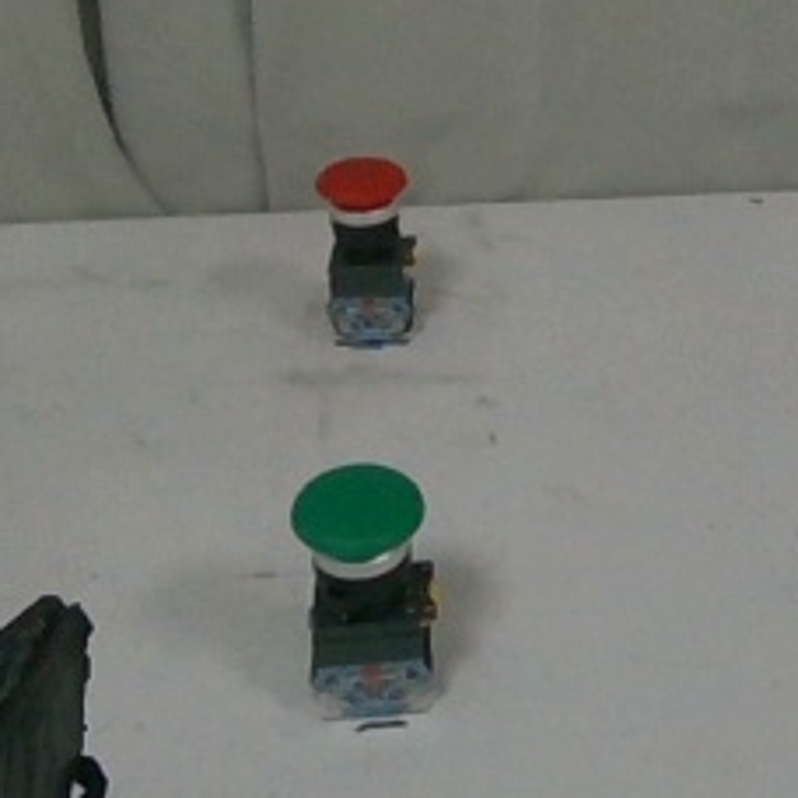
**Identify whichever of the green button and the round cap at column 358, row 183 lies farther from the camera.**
The round cap

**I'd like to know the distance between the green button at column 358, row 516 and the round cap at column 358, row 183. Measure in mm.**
216 mm

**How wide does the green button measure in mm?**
37 mm

